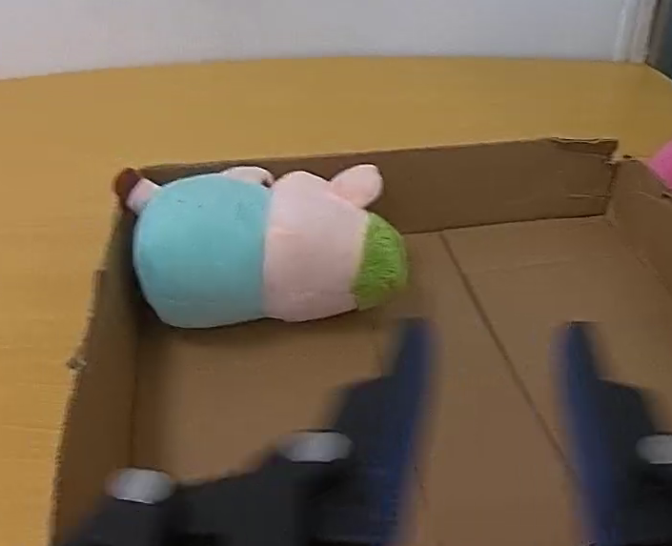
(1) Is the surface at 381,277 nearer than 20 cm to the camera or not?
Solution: No
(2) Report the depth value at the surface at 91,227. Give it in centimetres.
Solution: 52.1 cm
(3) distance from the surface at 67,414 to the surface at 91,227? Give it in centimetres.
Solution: 30.7 cm
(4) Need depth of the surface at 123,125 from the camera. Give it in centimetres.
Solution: 69.2 cm
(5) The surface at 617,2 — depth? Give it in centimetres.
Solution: 91.0 cm
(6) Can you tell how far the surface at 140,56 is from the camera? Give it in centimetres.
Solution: 87.0 cm
